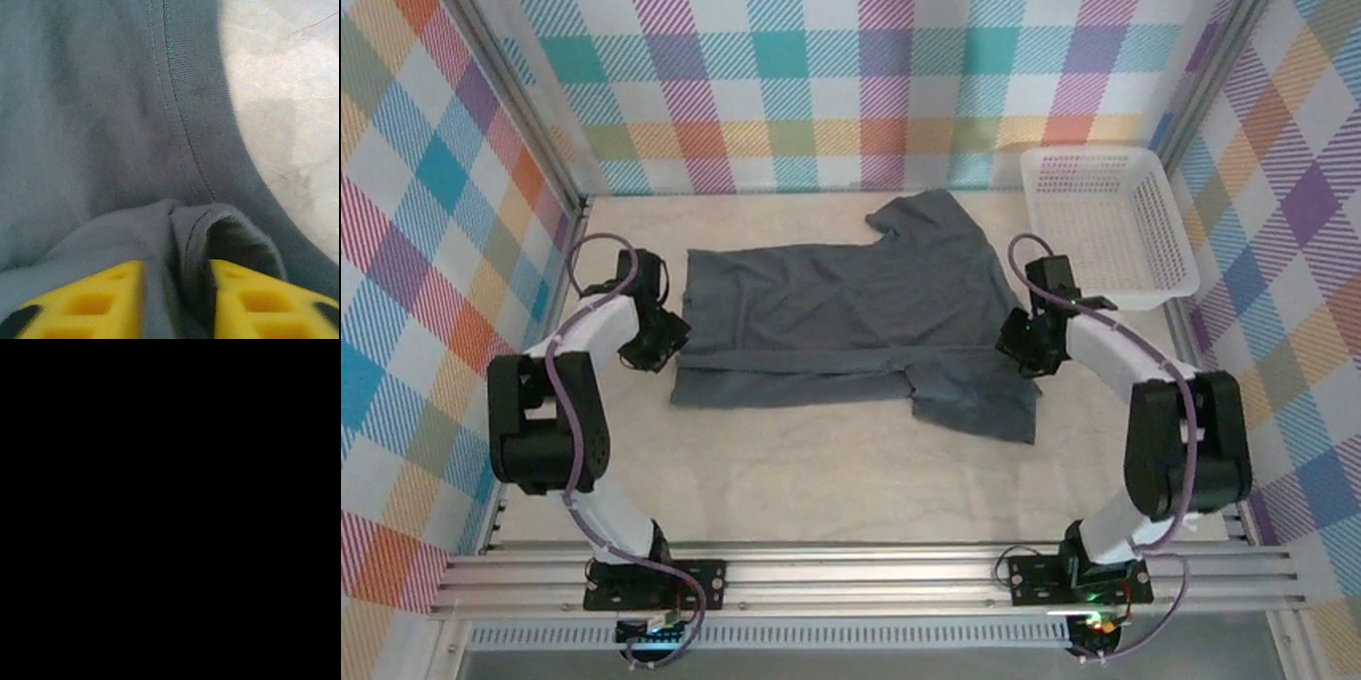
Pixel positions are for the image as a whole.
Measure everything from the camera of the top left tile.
Q: To grab the t-shirt at <76, 127>, do I steer left or right? Answer in a sentence.
A: For alignment with the t-shirt at <76, 127>, the direction of travel is left.
Q: Gripper-frame vertical error to the t-shirt at <76, 127>? Answer in a sentence.
A: In the gripper's frame, the t-shirt at <76, 127> sits relative to its pointing line, up or down, at 0.029m up.
